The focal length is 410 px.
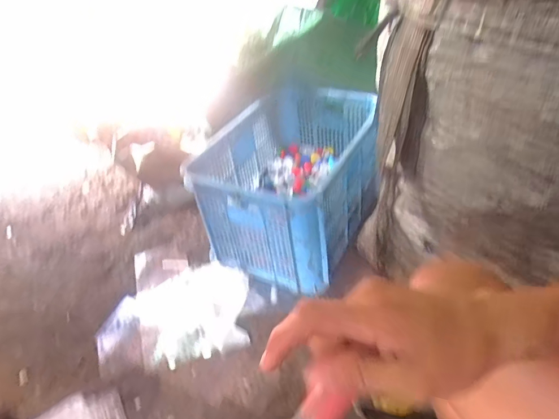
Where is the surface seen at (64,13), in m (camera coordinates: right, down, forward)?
(-1.143, -1.043, 2.170)

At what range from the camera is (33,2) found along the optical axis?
212.4 centimetres

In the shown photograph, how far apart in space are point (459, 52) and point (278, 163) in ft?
2.54

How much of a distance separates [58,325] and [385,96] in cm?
89.6

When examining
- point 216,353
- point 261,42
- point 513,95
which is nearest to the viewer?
point 513,95

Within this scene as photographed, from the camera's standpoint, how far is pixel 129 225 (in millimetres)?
1265

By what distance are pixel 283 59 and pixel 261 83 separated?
0.334 feet

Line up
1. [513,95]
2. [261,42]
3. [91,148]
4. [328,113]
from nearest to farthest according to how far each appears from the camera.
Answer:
1. [513,95]
2. [328,113]
3. [261,42]
4. [91,148]

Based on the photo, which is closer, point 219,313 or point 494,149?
point 494,149

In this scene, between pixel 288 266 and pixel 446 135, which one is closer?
pixel 446 135

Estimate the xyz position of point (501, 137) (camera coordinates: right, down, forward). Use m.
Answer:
(0.287, -0.093, 0.509)

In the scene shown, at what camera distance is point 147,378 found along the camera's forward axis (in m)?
0.88

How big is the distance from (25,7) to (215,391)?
224.6 centimetres

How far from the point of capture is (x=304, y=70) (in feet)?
4.09

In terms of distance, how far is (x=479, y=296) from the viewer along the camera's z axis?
0.933 ft

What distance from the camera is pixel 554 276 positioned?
545mm

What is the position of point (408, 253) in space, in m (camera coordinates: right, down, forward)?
(0.277, 0.094, 0.863)

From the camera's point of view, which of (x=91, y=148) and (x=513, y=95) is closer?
(x=513, y=95)

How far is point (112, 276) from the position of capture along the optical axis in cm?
113.6

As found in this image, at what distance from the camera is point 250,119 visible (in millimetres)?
1163

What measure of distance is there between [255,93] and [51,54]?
1.56 meters

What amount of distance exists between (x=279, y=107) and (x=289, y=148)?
0.14m

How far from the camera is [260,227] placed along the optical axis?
922 millimetres
